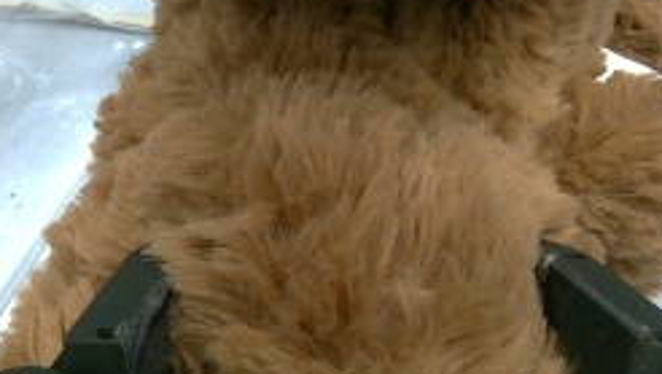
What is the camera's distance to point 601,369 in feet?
0.257

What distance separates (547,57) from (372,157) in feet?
0.180

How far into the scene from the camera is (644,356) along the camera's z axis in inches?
2.84

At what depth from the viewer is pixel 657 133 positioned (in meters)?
0.144

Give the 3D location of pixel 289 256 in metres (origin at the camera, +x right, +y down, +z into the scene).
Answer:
(-0.006, 0.011, 0.090)

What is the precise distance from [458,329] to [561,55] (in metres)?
0.077

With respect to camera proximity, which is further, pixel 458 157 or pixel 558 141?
pixel 558 141

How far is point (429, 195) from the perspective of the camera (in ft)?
0.310

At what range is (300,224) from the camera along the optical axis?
9.2 centimetres

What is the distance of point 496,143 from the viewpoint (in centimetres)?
11.5

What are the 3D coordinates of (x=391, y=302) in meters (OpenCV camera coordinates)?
(0.009, 0.017, 0.086)

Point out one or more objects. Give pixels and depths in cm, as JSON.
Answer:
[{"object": "bear", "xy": [364, 187], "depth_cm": 9.5}]

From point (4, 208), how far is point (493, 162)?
22.3 centimetres

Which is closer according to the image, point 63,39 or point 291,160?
point 291,160

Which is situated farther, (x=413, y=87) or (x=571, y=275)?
(x=413, y=87)

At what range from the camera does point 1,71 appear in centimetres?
30.1

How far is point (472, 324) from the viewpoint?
0.085 m

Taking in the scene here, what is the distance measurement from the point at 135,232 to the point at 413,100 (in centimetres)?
6.1
